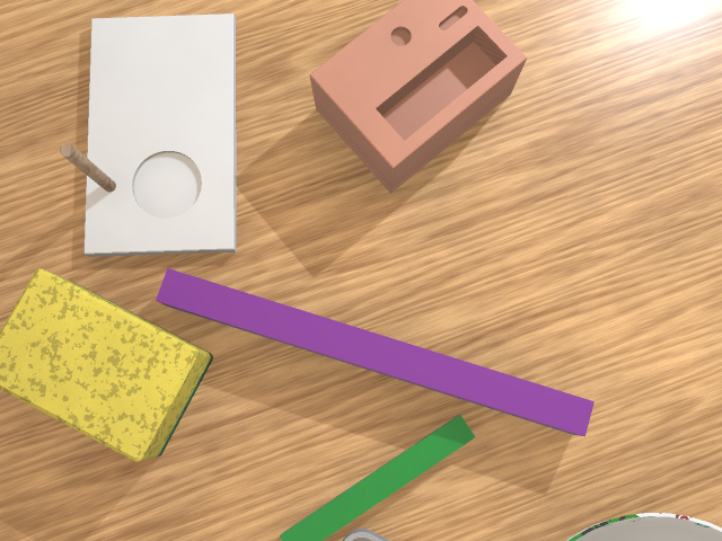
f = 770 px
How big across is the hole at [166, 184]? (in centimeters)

approximately 3.8 cm

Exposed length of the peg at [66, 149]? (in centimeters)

approximately 6.1 cm

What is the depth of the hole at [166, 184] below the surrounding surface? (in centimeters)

approximately 0.3 cm

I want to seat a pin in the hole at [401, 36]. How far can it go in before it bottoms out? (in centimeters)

approximately 0.4 cm

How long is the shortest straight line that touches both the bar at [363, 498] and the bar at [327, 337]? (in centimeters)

approximately 0.8 cm

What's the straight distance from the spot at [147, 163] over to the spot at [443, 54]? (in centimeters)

approximately 17.3 cm

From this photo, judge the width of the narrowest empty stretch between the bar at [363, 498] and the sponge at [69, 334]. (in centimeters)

approximately 7.5 cm

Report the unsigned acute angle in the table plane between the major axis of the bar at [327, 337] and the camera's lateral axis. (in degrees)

approximately 17°

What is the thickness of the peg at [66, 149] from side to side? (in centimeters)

approximately 0.7 cm

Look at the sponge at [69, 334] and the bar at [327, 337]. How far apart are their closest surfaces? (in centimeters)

approximately 1.2 cm

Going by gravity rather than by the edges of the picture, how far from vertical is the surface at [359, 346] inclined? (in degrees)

approximately 90°

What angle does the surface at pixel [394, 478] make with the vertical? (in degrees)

approximately 90°

